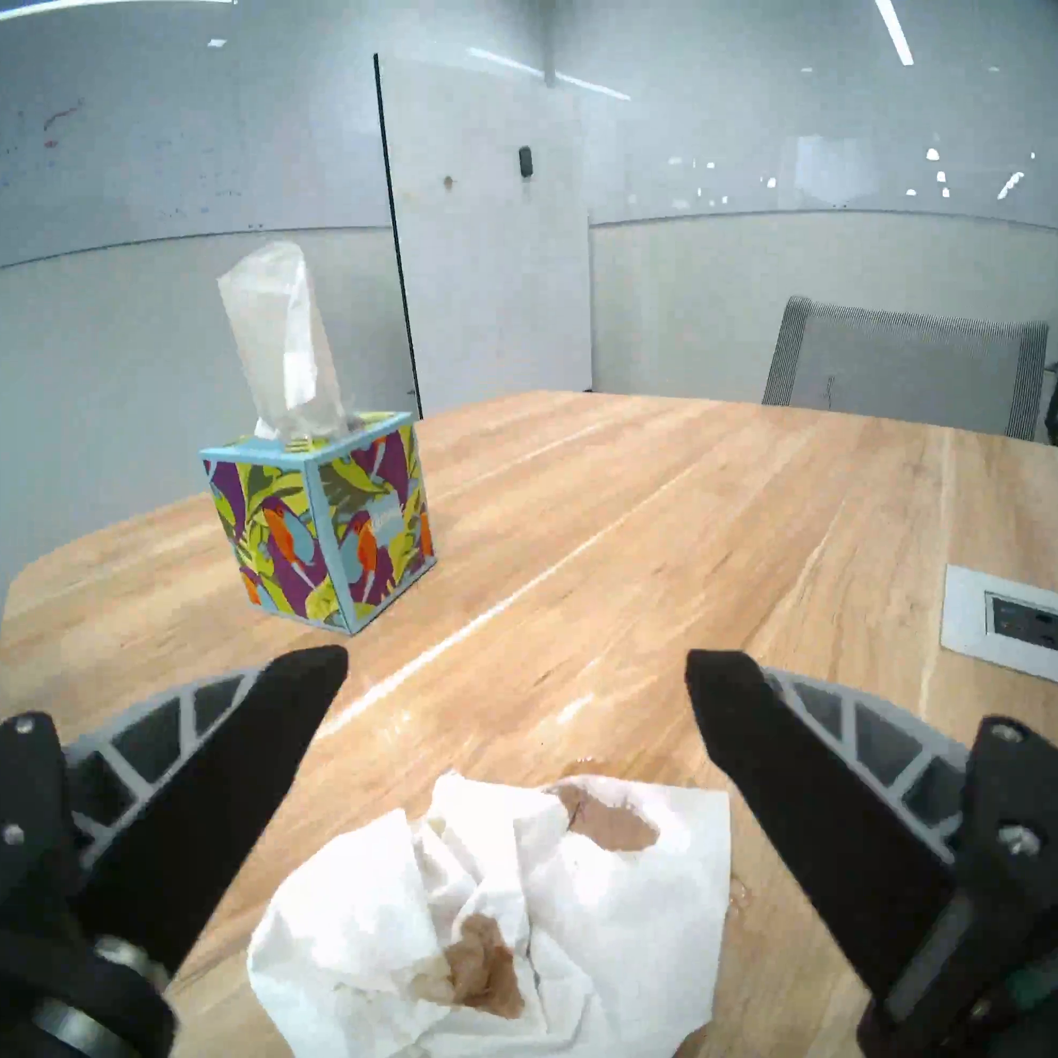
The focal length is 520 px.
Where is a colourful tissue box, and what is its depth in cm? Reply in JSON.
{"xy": [325, 519], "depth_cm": 32.1}
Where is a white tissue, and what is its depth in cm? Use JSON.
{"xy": [614, 935], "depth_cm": 16.4}
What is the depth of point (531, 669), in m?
0.315
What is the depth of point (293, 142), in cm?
171.4
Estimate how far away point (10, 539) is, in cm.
134.9
